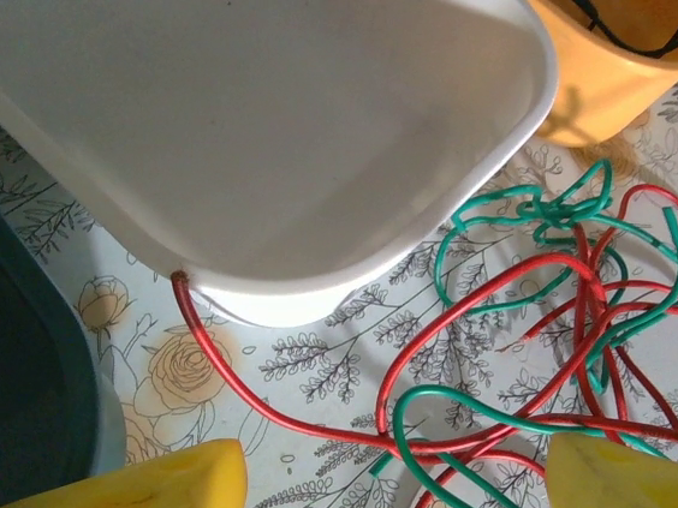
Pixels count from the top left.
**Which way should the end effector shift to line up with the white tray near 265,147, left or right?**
left

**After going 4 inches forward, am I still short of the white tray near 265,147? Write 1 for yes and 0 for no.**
1

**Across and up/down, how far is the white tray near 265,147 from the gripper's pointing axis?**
2.1 inches to the left, 1.6 inches up

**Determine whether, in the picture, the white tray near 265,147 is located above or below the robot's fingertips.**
above

